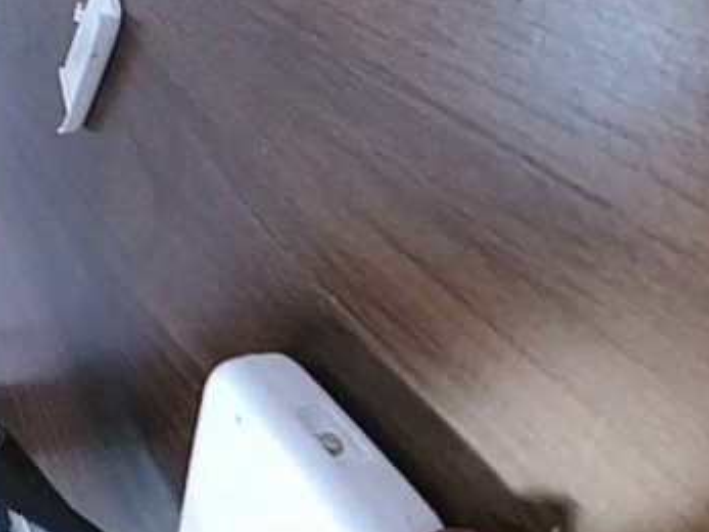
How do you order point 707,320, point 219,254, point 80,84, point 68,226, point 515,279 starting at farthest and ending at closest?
point 68,226, point 80,84, point 219,254, point 515,279, point 707,320

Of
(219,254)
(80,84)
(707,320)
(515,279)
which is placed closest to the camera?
(707,320)

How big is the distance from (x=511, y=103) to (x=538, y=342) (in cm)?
3.1

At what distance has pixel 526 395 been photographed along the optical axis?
0.087 m

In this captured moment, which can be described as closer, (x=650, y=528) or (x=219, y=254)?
(x=650, y=528)

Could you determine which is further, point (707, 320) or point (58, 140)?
point (58, 140)

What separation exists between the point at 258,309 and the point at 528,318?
0.065 metres

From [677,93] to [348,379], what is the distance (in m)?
0.070

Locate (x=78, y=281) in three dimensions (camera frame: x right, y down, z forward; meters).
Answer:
(-0.096, 0.005, 0.230)

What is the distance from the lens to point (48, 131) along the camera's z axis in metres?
0.257

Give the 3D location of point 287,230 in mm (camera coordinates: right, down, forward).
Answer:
(-12, -7, 127)

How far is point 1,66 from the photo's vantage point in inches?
13.39

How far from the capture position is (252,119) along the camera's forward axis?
0.134 metres

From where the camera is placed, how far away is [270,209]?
131 mm

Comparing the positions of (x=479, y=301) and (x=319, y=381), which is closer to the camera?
(x=479, y=301)

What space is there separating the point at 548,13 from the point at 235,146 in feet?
0.251

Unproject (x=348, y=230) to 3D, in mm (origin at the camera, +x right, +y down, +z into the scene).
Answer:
(-1, -6, 113)

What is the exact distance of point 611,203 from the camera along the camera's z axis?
2.98 inches

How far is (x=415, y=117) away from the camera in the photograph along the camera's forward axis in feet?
0.326

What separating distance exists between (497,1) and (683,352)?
51 millimetres

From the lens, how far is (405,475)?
106mm

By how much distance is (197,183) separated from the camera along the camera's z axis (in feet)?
0.503

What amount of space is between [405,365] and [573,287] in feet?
0.107
